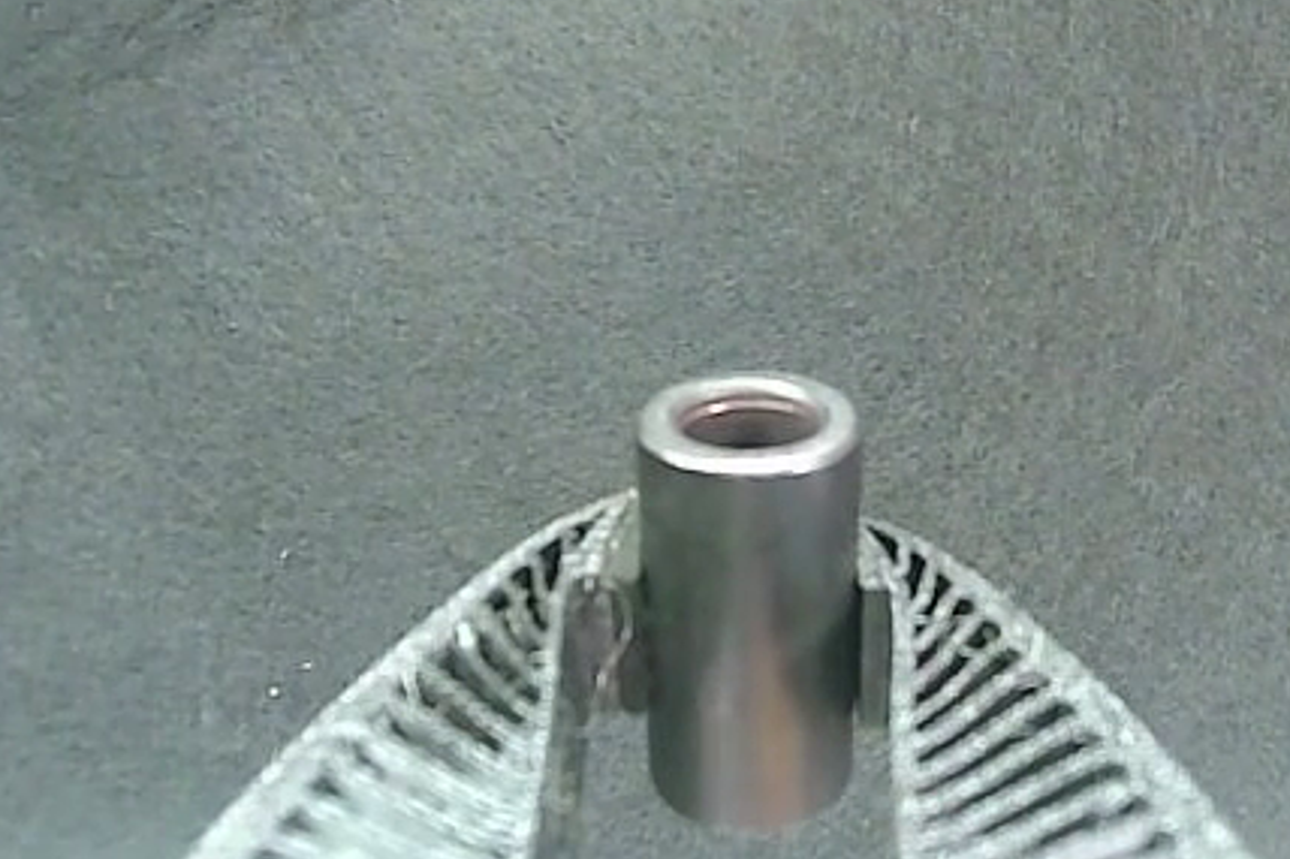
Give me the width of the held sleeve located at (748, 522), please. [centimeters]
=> 1.9 centimeters.
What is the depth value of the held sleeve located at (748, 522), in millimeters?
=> 116 millimeters.
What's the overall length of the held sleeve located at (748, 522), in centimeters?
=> 4.2 centimeters.
